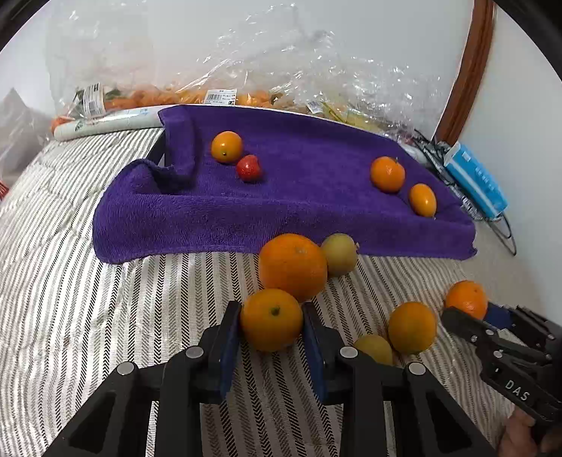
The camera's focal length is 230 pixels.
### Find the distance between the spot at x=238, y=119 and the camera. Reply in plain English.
Roughly 272 millimetres from the viewpoint.

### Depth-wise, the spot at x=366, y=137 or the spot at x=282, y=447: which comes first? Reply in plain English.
The spot at x=282, y=447 is closer.

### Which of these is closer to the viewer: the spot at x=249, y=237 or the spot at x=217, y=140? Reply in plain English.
Going with the spot at x=249, y=237.

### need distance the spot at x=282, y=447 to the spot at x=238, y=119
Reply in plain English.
roughly 318 millimetres

